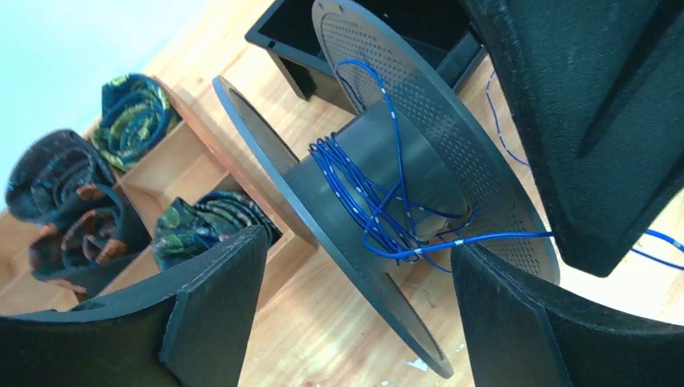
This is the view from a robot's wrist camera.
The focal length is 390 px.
In this photo, of the surface at x=528, y=259 and the surface at x=236, y=364, the one closer to the camera is the surface at x=236, y=364.
The surface at x=474, y=193 is at a depth of 6.7 in.
Comparing the surface at x=157, y=3 with the surface at x=222, y=151, the nearer to the camera is the surface at x=222, y=151.
The depth of the surface at x=295, y=285 is 12.9 in.
The surface at x=236, y=364 and the surface at x=222, y=151 are 10.0 in apart.
The estimated distance from the surface at x=528, y=259 to the surface at x=295, y=285 is 8.2 in.
